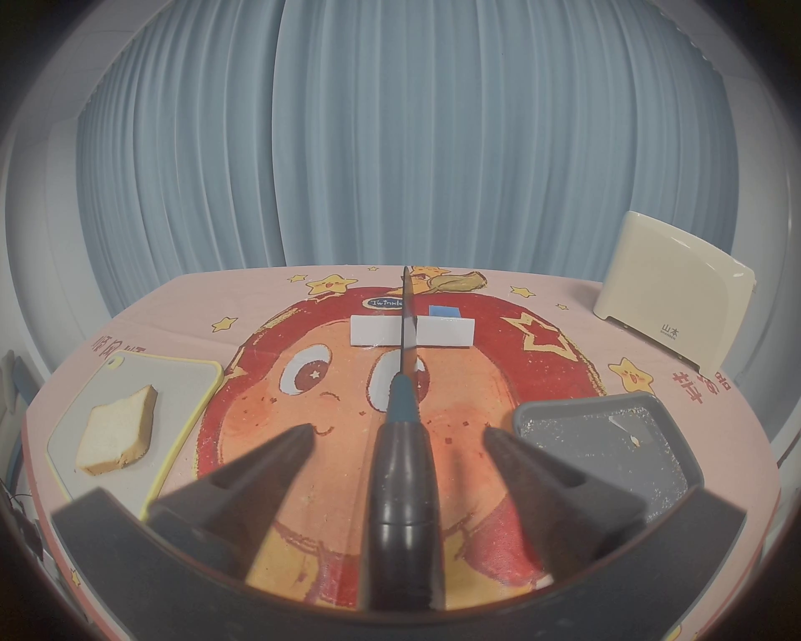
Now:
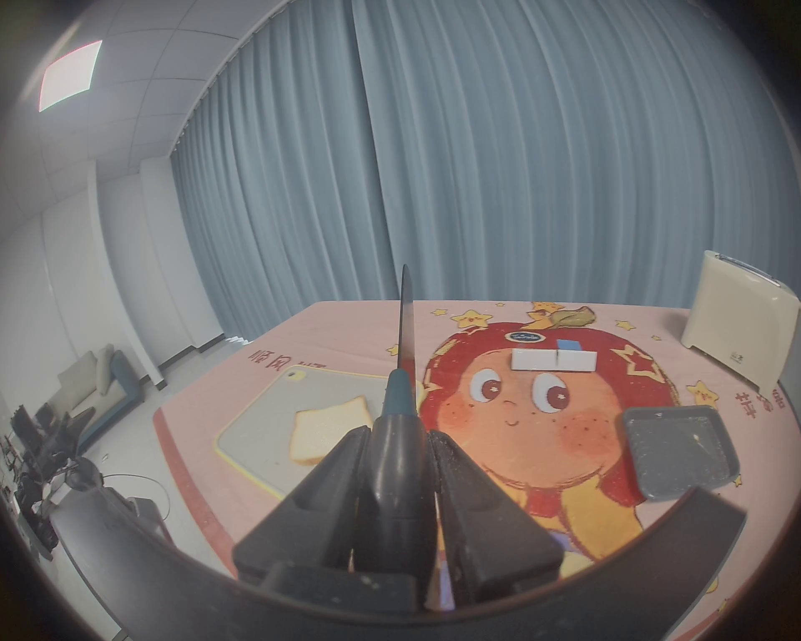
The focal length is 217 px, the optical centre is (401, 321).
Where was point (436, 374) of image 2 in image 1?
[250, 354]
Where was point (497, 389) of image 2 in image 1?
[319, 375]
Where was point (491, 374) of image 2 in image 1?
[320, 352]
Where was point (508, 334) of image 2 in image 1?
[367, 301]
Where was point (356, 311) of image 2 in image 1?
[209, 283]
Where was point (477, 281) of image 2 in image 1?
[371, 253]
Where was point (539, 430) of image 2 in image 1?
[365, 443]
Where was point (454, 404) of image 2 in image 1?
[252, 398]
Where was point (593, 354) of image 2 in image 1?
[472, 322]
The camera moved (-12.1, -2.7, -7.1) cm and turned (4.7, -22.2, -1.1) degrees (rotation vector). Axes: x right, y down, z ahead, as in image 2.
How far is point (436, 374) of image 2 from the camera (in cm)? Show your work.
In image 1: (250, 354)
Lens distortion: too large to triangulate
Depth ≈ 30.1 cm
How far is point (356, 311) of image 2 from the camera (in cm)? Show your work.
In image 1: (209, 283)
Lens distortion: too large to triangulate
Depth ≈ 57.3 cm
